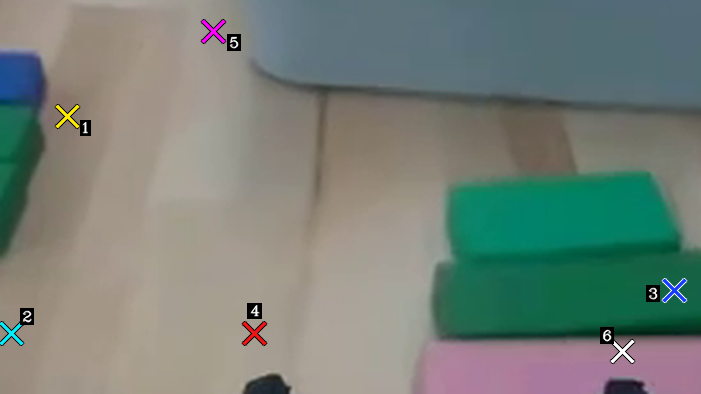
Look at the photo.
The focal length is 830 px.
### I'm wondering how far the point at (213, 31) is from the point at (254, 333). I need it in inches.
5.5 inches.

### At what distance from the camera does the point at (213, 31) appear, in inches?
12.4 inches.

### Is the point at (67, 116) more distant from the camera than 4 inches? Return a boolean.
True

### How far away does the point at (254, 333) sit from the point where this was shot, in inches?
8.5 inches.

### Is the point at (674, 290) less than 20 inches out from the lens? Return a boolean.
True

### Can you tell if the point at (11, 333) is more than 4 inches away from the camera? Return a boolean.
True

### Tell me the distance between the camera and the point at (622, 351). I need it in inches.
7.8 inches.

